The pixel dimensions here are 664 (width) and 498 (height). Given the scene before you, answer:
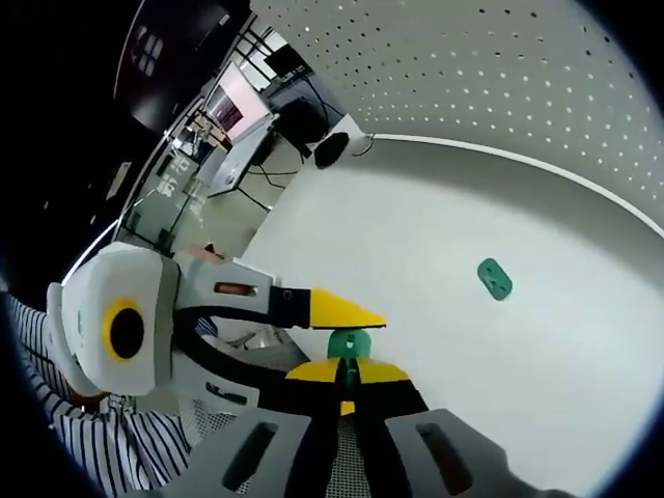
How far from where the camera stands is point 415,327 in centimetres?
21.6

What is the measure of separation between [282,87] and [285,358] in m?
2.840

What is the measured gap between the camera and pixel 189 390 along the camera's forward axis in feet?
0.285

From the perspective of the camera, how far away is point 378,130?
367 mm

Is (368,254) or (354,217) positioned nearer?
(368,254)

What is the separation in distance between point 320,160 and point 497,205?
36.4 centimetres

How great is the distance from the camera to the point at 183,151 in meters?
3.711

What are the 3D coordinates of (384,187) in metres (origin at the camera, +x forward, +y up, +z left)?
(0.326, 0.105, -0.060)

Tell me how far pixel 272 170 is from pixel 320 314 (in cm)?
301.1

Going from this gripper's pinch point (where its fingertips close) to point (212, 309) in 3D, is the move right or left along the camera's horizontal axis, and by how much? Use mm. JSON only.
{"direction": "left", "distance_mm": 84}

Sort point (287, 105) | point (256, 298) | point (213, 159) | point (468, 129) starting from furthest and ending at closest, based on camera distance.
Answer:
point (213, 159) → point (287, 105) → point (468, 129) → point (256, 298)

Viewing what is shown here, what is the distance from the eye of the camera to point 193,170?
12.964 ft

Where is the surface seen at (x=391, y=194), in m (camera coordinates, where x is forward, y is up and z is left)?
(0.312, 0.090, -0.068)

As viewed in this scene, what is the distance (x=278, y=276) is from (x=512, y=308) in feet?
1.161

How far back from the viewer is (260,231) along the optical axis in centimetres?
49.0

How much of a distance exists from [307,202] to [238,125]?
0.493 m

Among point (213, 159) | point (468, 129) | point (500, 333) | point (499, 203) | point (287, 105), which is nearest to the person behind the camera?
point (500, 333)

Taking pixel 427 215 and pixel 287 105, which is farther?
pixel 287 105

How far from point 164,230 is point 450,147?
5508 millimetres

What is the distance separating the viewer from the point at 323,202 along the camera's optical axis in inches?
15.62

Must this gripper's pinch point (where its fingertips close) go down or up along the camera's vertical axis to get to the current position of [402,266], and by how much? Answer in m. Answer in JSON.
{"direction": "up", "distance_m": 0.042}

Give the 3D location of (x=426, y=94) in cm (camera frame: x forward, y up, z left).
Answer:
(22.2, 21.5, -10.9)

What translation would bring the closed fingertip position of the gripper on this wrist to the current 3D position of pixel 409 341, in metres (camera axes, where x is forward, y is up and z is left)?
(0.085, -0.036, -0.056)

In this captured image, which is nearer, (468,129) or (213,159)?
(468,129)

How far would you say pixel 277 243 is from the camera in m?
0.425

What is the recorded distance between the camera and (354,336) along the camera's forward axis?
121 mm

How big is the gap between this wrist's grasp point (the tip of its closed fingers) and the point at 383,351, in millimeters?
112
